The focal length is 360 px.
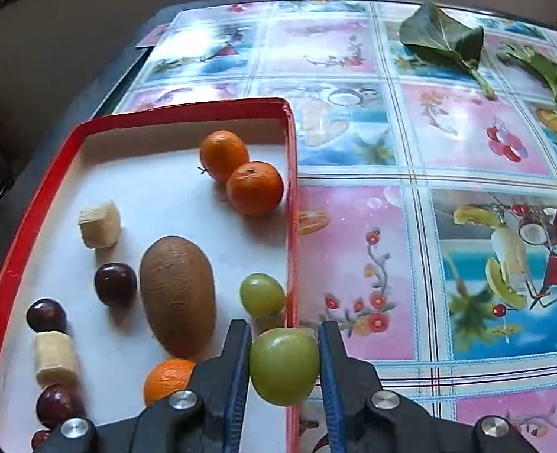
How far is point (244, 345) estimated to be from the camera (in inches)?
4.25

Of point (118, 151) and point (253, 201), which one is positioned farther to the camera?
point (118, 151)

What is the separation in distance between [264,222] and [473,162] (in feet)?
0.56

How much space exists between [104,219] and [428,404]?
0.22m

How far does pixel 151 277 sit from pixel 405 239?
5.96 inches

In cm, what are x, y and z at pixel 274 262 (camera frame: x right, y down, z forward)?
(-0.3, 2.1, 21.5)

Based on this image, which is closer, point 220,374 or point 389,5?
point 220,374

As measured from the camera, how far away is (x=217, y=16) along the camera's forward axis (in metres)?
0.45

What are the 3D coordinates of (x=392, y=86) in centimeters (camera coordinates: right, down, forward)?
(11.1, -13.9, 32.8)

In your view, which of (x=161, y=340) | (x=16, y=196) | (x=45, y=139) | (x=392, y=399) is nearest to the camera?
(x=392, y=399)

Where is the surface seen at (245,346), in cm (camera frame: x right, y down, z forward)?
(-1.0, 3.7, 10.9)

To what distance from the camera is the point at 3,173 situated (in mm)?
1110

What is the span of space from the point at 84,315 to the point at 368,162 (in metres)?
0.22

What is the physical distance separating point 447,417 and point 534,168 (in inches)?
8.53

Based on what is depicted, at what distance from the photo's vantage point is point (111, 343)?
189mm

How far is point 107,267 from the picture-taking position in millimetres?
195

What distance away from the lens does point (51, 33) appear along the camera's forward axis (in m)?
1.09

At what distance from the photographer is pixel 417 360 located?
0.568 feet

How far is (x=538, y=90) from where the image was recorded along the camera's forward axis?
0.32 m

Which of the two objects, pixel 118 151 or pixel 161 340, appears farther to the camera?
pixel 118 151

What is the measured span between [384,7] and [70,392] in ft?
1.76

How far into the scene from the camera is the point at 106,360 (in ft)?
0.60

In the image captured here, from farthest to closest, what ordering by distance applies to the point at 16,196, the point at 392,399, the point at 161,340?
1. the point at 16,196
2. the point at 161,340
3. the point at 392,399
